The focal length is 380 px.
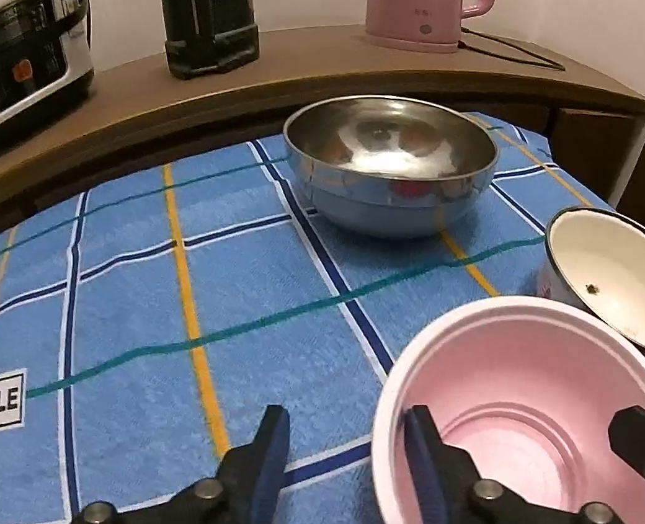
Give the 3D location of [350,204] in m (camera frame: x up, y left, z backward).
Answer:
(0.029, -0.014, -0.194)

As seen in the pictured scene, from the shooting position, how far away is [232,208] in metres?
0.260

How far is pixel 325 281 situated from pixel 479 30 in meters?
0.894

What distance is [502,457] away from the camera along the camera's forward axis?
12.9 cm

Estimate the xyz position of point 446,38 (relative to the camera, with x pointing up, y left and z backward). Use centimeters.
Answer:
(33.0, -17.0, -46.4)

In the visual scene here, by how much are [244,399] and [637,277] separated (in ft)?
0.791

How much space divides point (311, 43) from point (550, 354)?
1.750 ft

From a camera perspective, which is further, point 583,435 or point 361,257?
point 361,257

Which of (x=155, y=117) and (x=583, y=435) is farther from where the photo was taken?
(x=155, y=117)

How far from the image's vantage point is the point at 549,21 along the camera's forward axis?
72.0 cm

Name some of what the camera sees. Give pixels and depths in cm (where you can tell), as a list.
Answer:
- wooden shelf [278,77]: 35.3 cm
- pink bowl [526,425]: 13.6 cm
- steel bowl [390,164]: 26.6 cm
- white enamel bowl [626,282]: 18.8 cm
- rice cooker [12,59]

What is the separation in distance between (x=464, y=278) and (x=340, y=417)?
10.9cm

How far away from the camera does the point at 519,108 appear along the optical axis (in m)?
0.461

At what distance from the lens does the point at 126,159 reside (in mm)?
331

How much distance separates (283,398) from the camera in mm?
160

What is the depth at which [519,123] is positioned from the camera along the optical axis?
47.7cm

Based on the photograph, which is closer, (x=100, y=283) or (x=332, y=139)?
(x=100, y=283)

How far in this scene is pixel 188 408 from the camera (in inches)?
6.10
